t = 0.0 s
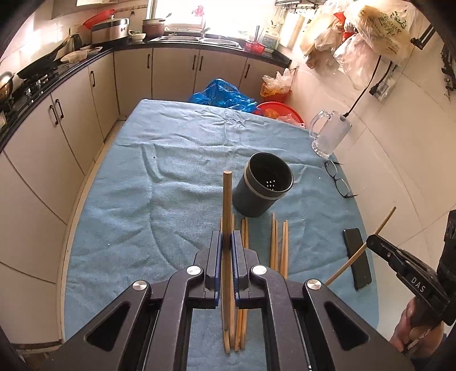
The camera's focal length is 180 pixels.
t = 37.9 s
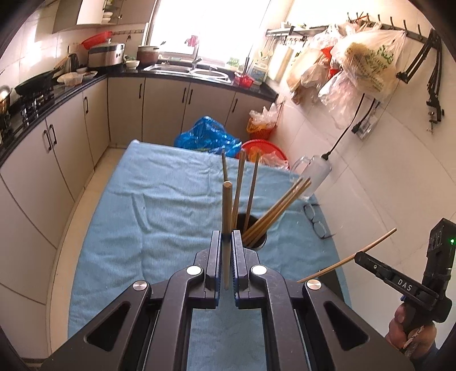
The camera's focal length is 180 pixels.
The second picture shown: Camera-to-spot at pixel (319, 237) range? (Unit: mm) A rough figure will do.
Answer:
About 491 mm.
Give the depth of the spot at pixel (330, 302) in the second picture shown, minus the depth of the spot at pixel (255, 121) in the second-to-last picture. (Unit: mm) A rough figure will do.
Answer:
-482 mm.
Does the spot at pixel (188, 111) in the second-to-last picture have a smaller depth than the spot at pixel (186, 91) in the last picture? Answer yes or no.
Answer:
Yes.
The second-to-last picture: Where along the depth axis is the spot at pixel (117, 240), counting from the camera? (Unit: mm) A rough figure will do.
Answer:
About 244 mm.
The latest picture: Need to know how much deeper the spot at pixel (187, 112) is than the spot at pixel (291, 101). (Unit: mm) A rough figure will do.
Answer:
About 259 mm.
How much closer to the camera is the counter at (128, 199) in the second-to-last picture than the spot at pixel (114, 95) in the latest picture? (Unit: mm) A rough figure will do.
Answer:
796 mm.
